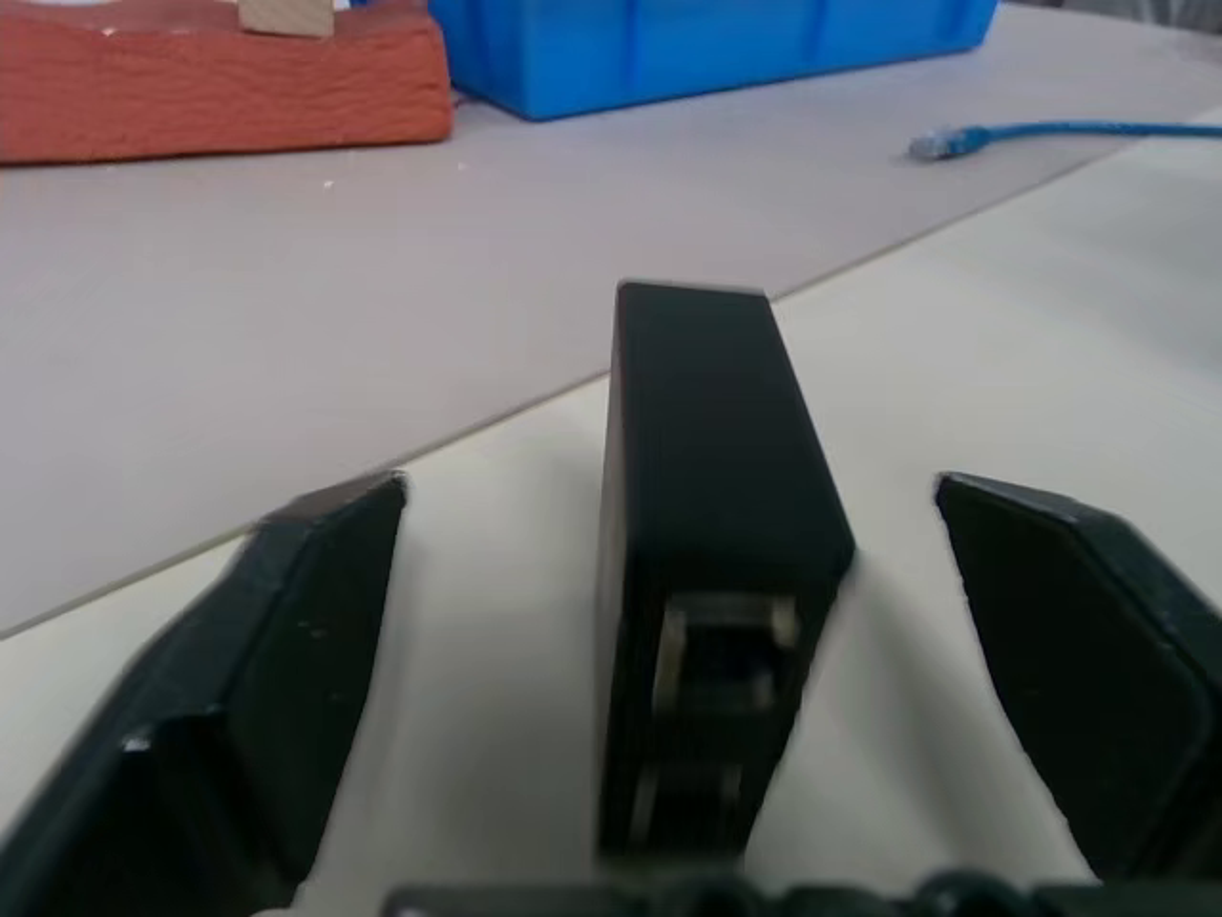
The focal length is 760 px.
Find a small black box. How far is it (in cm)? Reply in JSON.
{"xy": [711, 526], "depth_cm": 6.3}
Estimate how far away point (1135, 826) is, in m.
0.07
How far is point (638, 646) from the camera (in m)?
0.07
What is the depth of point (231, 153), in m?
0.29
